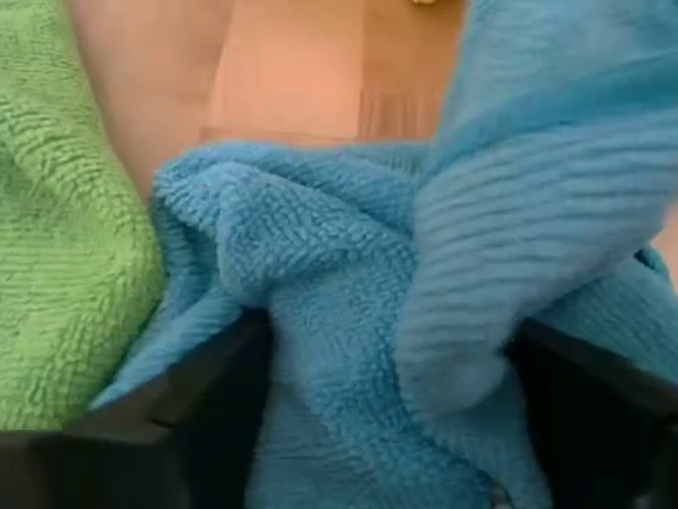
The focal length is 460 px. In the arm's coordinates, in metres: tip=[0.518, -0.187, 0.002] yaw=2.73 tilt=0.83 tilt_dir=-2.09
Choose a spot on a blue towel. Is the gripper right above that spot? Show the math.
Blue towel: at (400, 245)
Spot straight below the gripper: (379, 338)
Offset right in the image ≈ -0.001 m
Offset up in the image ≈ 0.012 m
Image right, in the arm's axes = (cos(yaw), sin(yaw)) = (cos(2.73), sin(2.73)) = (-0.916, 0.400)
Image up, in the arm's axes = (-sin(yaw), cos(yaw)) = (-0.400, -0.916)
Move = offset right · image right + offset up · image up = -0.001 · (-0.916, 0.400) + 0.012 · (-0.400, -0.916) = (-0.004, -0.011) m
Goal = tip + move = (0.518, -0.187) + (-0.004, -0.011) = (0.514, -0.198) m
Distance to move = √((-0.004)² + (-0.011)²) = 0.012 m
Lined up (within 0.02 m)? 0.012 < 0.02, so yes
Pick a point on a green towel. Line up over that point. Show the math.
Green towel: at (20, 263)
Spot straight below the gripper: (379, 338)
Offset right in the image ≈ -0.081 m
Offset up in the image ≈ 0.011 m
Image right, in the arm's axes = (cos(yaw), sin(yaw)) = (cos(2.73), sin(2.73)) = (-0.916, 0.400)
Image up, in the arm's axes = (-sin(yaw), cos(yaw)) = (-0.400, -0.916)
Move = offset right · image right + offset up · image up = -0.081 · (-0.916, 0.400) + 0.011 · (-0.400, -0.916) = (0.070, -0.042) m
Goal = tip + move = (0.518, -0.187) + (0.070, -0.042) = (0.588, -0.229) m
Distance to move = √(0.070² + (-0.042)²) = 0.082 m
Lined up to begin with (within 0.02 m)? 0.082 ≥ 0.02, so no
